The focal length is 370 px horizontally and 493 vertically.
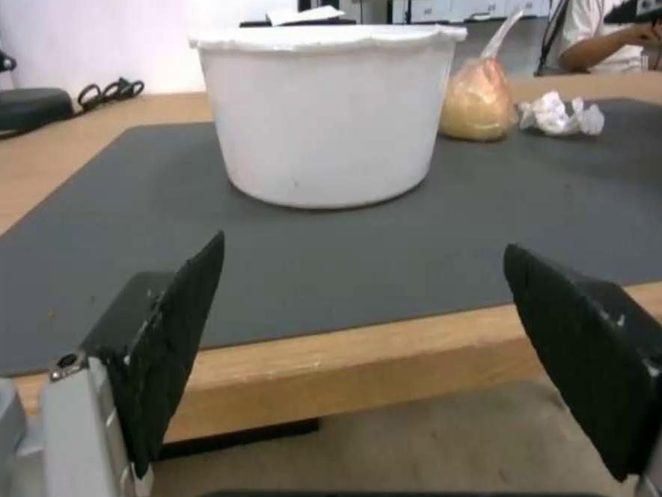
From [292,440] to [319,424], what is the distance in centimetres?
8.9

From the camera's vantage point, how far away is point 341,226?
0.250 meters

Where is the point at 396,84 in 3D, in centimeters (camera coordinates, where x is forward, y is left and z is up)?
(24.0, -4.3, 8.2)

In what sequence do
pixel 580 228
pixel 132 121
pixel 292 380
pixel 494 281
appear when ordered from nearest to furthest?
pixel 292 380 → pixel 494 281 → pixel 580 228 → pixel 132 121

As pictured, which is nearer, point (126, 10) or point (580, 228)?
point (580, 228)

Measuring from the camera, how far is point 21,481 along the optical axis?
7.1cm

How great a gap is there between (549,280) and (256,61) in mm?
191

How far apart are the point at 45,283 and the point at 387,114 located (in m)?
0.220

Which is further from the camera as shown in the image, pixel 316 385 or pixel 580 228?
pixel 580 228

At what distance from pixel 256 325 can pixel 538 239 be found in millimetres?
179

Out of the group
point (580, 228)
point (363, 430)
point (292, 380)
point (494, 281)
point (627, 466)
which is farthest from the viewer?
point (363, 430)

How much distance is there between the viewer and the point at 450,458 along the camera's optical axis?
103.5 centimetres

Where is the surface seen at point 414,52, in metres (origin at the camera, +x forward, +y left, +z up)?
(0.235, -0.054, 0.096)

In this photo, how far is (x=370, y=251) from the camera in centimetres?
22.4

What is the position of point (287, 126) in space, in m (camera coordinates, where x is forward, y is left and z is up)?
(0.244, 0.029, 0.061)

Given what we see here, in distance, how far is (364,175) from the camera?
26.3 centimetres

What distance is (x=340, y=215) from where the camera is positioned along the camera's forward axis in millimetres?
262

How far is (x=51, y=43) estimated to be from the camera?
69.3 cm

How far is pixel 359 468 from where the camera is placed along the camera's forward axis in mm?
1017

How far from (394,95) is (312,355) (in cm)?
14.9

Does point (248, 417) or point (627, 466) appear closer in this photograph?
point (627, 466)

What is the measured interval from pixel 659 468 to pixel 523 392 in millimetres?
1315

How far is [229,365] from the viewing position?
15.7 centimetres
